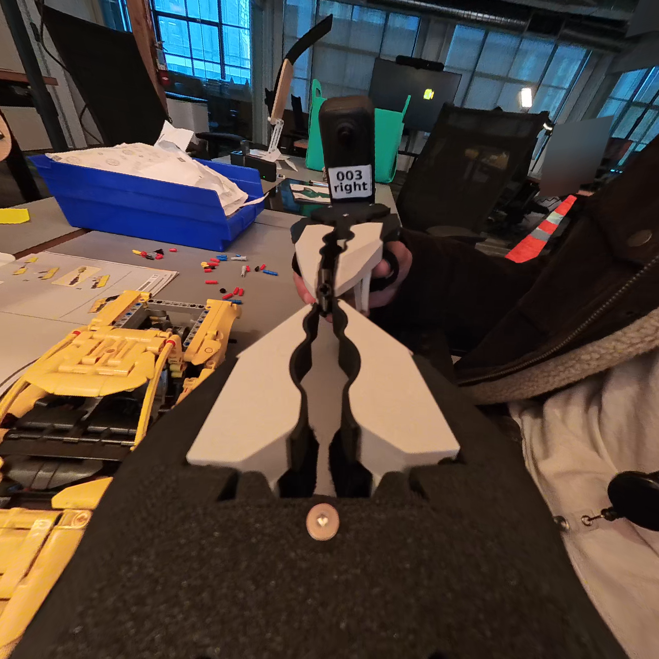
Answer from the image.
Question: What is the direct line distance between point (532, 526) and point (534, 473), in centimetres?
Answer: Roughly 26.4 cm

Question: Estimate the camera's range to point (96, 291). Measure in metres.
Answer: Roughly 0.342 m

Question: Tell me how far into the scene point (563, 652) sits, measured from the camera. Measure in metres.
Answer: Roughly 0.037 m

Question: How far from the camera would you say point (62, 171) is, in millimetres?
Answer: Roughly 410 mm

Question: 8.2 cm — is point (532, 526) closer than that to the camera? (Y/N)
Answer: Y

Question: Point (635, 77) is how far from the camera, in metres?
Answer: Roughly 4.413 m

